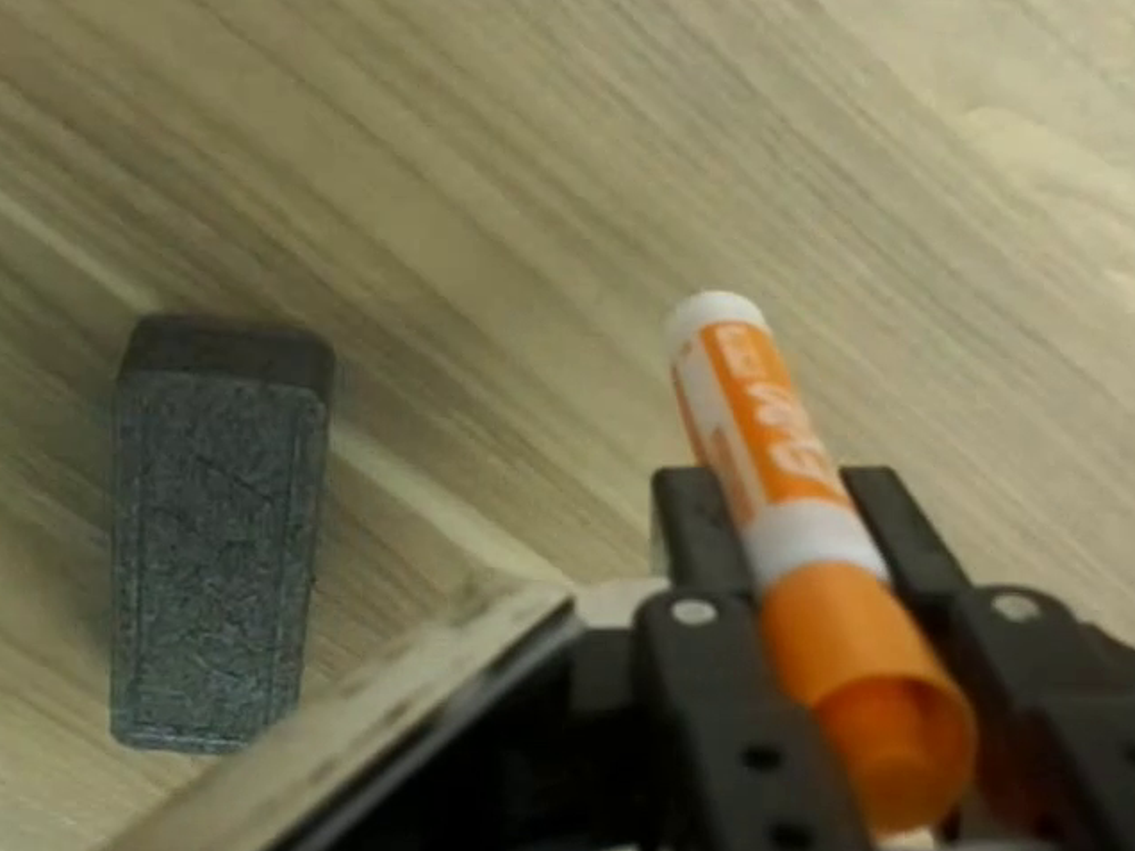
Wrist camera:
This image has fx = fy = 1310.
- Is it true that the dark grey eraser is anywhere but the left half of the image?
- no
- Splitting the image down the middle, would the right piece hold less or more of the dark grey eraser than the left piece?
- less
